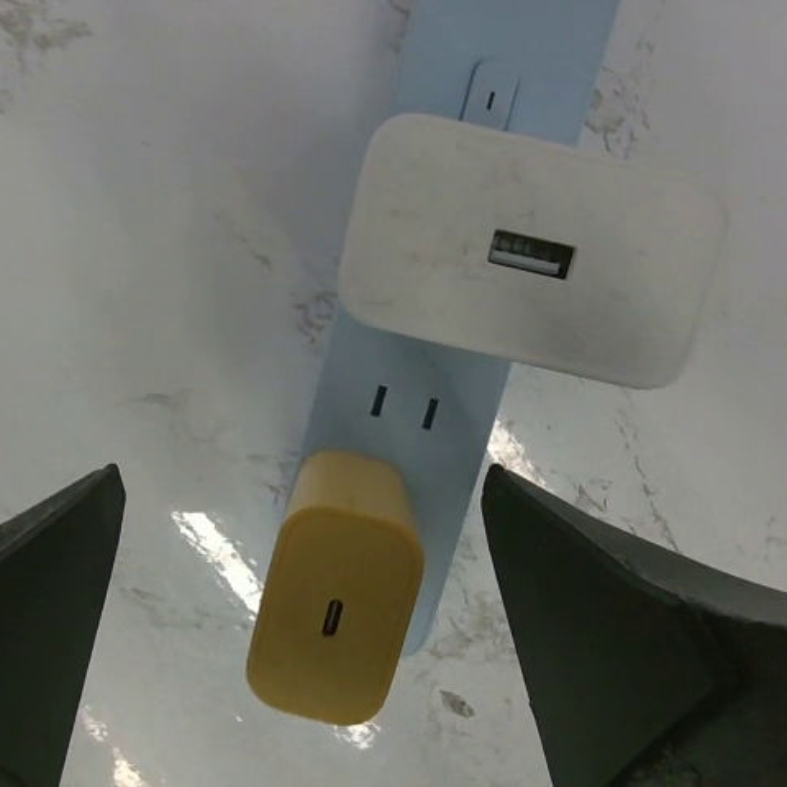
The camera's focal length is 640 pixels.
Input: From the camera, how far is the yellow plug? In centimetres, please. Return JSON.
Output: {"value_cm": 11.7}
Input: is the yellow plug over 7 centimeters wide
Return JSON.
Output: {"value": false}
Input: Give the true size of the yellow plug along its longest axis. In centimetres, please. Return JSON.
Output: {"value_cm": 5.5}
